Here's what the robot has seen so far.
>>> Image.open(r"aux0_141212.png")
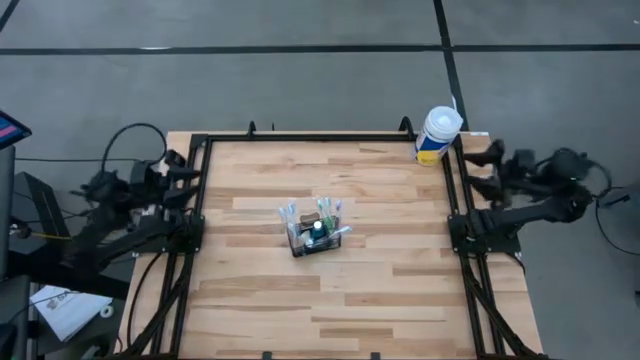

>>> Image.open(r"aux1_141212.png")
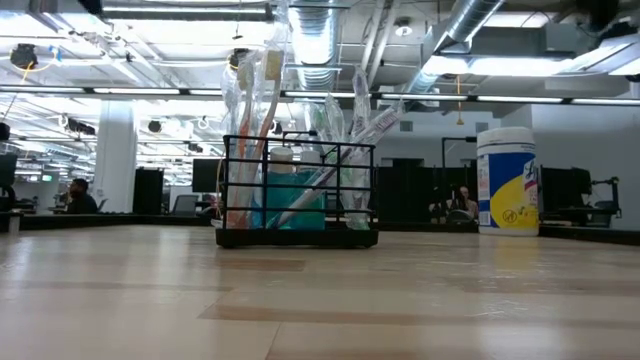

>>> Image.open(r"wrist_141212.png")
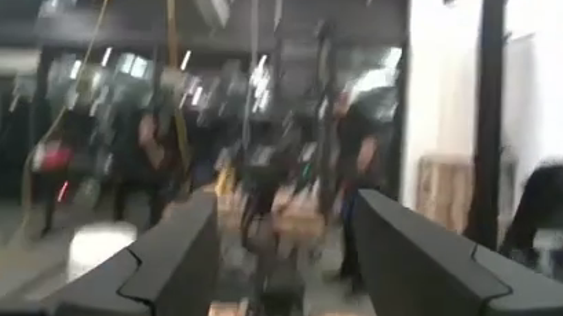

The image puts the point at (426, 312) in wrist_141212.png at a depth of 0.08 m.
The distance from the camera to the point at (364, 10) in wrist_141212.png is 4.96 m.
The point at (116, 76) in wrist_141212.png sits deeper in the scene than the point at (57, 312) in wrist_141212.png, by 4.69 m.
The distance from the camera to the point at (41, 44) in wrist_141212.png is 4.61 m.
